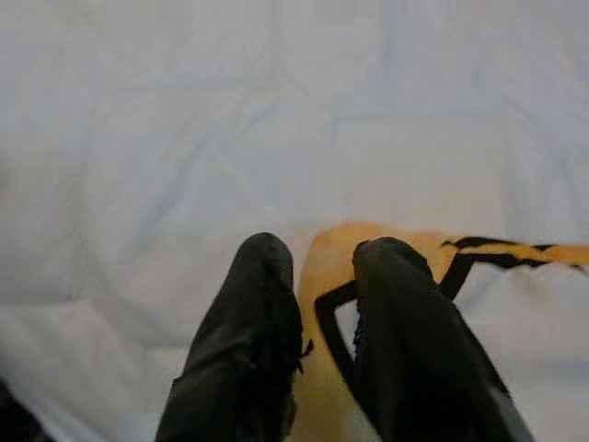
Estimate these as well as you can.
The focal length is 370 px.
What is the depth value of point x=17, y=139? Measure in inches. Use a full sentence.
Along the camera's viewing axis, point x=17, y=139 is 6.2 in out.
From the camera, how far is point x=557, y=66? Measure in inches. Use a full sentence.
From the lens, point x=557, y=66 is about 7.6 in away.
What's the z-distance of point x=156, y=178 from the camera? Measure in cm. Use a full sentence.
The distance from the camera to point x=156, y=178 is 15.4 cm.
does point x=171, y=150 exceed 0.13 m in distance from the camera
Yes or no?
Yes
